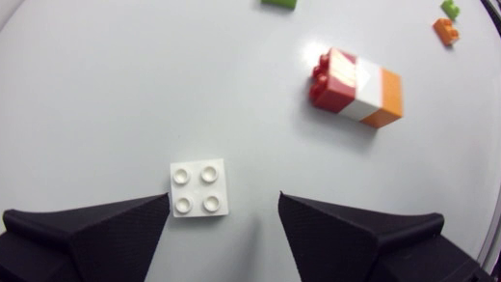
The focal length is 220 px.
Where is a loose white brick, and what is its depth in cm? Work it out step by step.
Location: (198, 187)
Edges: (196, 161), (200, 216)
Apparent span = sqrt((200 - 196)^2 + (216 - 161)^2) = 55 px
True span ≈ 3.1 cm
Depth = focal length * true span / apparent span = 220 * 3.1 / 55 = 12.4 cm
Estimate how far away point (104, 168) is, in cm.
14.7
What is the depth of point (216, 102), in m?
0.148
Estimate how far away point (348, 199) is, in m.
0.126
